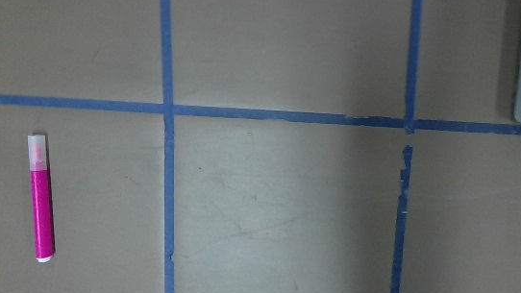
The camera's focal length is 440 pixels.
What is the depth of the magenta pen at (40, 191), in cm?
44.7
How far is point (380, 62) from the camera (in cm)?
41.4
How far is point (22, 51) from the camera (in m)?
0.413
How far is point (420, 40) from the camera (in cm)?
40.9
